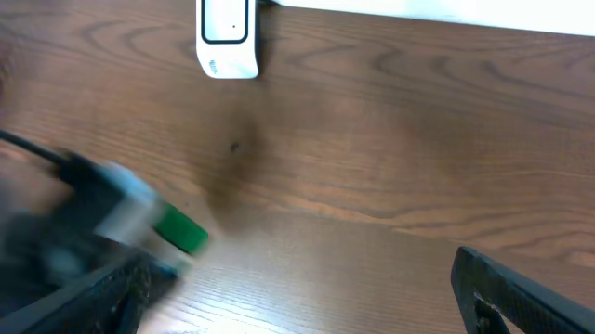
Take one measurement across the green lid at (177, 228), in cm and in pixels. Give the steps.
Actual span ≈ 4.4 cm
Opposite edges: (163, 218), (200, 246)
Span in pixels = sqrt((200 - 163)^2 + (246 - 218)^2) = 46 px
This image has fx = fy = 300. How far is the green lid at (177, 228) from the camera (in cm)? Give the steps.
Distance from the camera = focal length * actual span / span in pixels = 300 * 4.4 / 46 = 28.7 cm
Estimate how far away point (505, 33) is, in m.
0.476
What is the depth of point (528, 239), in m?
0.402
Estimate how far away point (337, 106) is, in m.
0.473
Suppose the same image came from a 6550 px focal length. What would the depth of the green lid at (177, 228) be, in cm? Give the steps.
Distance from the camera = focal length * actual span / span in pixels = 6550 * 4.4 / 46 = 626.5 cm
